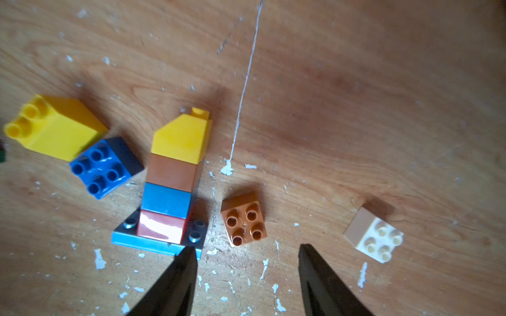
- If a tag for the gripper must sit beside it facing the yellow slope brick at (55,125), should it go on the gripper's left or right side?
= left
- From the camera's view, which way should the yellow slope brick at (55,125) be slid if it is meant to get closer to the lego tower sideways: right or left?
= right
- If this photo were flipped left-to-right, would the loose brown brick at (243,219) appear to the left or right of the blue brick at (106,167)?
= left
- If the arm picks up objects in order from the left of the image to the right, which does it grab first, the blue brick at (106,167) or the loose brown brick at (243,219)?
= the blue brick
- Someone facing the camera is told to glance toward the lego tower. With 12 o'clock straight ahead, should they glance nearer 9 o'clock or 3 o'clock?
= 3 o'clock
